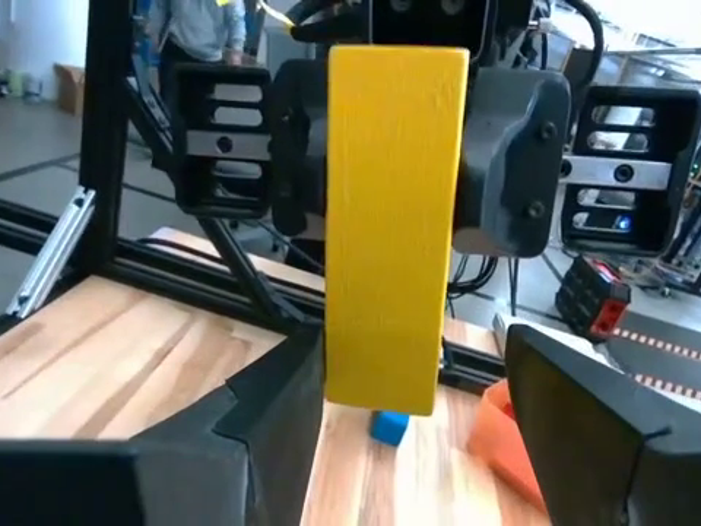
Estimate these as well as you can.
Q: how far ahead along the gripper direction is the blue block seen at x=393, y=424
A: 283 mm forward.
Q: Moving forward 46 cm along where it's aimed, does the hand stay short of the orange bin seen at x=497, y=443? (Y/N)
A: N
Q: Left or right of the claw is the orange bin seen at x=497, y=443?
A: Looks like right.
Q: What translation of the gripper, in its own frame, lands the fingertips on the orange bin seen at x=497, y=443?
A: It's 118 mm right, 280 mm down and 289 mm forward in the gripper's frame.
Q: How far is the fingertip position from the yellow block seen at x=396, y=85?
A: 57 mm, roughly.
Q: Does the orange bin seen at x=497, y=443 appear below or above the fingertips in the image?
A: In the image, the orange bin seen at x=497, y=443 is below the fingertips.
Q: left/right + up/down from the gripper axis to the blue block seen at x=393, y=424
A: You'd move 12 mm right and 251 mm down.
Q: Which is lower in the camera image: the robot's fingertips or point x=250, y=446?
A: In the camera image, point x=250, y=446 appears lower than the robot's fingertips.
